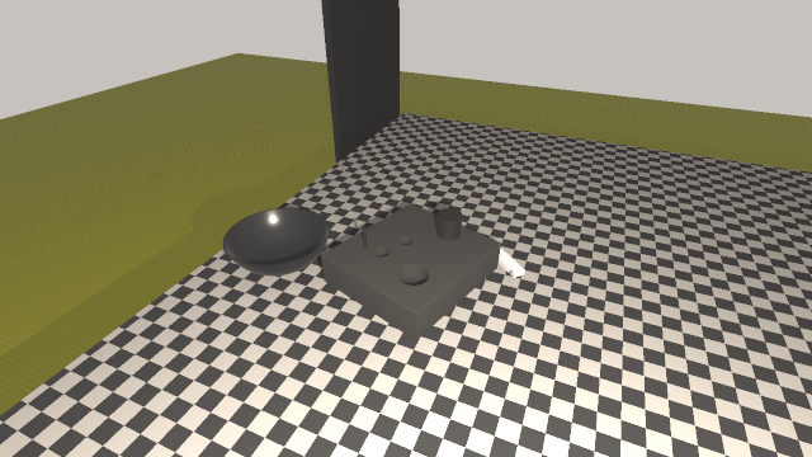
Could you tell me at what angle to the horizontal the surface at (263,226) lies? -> about 56°
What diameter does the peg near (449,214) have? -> about 38 millimetres
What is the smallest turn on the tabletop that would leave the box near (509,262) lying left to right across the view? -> about 66°
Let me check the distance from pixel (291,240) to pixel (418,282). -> about 248 millimetres
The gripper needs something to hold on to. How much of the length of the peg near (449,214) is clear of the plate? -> about 35 millimetres
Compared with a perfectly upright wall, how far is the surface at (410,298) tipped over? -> about 89°
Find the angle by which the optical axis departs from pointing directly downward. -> about 57°
